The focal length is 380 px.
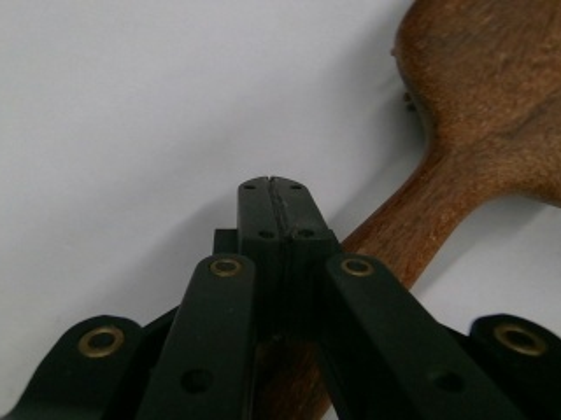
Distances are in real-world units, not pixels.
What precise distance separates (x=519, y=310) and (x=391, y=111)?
0.075 m

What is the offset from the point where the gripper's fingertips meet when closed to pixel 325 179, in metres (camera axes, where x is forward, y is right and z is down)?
(0.016, 0.016, -0.012)

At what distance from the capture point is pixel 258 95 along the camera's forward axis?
0.135 m

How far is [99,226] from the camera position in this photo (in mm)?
115

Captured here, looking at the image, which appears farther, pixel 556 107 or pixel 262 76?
pixel 262 76

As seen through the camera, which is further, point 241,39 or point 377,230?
point 241,39

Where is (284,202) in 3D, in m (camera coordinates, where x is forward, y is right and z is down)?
(0.092, 0.001, -0.002)

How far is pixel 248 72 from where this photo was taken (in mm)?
137

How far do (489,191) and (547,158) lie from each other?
0.014m

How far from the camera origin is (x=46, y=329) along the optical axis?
105 millimetres

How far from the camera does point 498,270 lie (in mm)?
125

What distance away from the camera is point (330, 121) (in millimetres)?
135

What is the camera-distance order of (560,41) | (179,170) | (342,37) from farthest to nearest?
1. (342,37)
2. (179,170)
3. (560,41)

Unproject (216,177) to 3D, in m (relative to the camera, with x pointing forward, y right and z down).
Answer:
(0.124, -0.021, -0.011)

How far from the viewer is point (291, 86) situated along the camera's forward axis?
0.450ft

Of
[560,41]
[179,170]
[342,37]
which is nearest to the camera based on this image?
[560,41]

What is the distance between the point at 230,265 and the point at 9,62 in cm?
12.3

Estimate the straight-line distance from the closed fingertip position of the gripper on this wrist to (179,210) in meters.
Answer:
0.032

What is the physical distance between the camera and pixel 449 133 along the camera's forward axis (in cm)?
9.8

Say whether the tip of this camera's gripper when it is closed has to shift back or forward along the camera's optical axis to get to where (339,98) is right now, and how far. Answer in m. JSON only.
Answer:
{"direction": "forward", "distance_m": 0.026}

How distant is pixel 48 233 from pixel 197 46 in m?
0.084

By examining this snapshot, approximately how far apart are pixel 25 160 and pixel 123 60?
49 mm

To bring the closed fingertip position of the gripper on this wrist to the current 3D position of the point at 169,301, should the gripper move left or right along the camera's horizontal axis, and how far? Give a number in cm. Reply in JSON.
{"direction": "left", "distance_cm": 3.2}

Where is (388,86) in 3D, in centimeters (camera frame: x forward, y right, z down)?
(14.1, 3.8, -4.5)

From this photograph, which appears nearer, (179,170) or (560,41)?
(560,41)

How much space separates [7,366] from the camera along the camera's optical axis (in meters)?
0.101

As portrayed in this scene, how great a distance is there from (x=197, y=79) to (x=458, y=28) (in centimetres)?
8.2
